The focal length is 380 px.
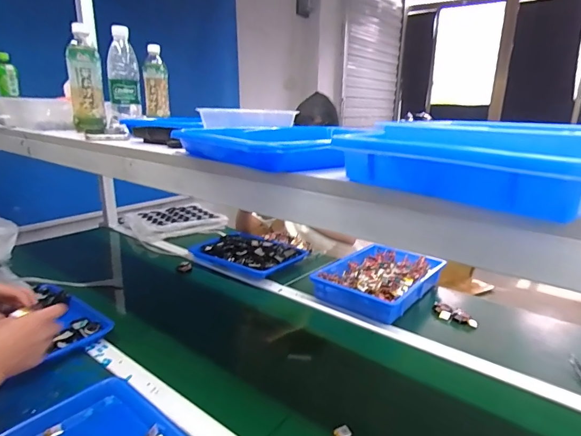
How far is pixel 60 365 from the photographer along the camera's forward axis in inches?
28.51

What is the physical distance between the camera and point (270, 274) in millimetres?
1063

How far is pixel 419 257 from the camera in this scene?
1105 mm

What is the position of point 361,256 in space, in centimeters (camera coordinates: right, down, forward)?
(21.0, 11.4, 112.8)

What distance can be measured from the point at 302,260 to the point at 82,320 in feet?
1.971

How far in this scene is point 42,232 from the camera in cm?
167.4

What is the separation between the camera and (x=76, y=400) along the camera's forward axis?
626 millimetres

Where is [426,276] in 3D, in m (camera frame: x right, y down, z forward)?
(0.355, 0.153, 0.986)

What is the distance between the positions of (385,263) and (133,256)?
0.898 m

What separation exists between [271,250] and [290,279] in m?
0.104

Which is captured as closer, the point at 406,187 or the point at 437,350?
the point at 406,187

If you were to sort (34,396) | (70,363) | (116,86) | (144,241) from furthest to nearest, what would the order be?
1. (144,241)
2. (116,86)
3. (70,363)
4. (34,396)

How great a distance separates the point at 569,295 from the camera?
7.024ft

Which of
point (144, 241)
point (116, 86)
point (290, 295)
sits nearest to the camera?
point (116, 86)

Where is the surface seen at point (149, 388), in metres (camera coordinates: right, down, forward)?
(-0.243, 0.296, 0.673)

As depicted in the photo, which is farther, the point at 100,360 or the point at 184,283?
the point at 184,283

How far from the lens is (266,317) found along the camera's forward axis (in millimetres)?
1215

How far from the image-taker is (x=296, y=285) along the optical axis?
108.1 centimetres

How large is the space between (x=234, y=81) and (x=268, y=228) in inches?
50.31

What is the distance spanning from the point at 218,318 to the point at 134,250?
447mm

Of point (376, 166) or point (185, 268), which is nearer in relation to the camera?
point (376, 166)

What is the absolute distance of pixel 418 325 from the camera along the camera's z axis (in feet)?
3.056

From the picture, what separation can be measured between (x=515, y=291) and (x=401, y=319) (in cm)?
182.9
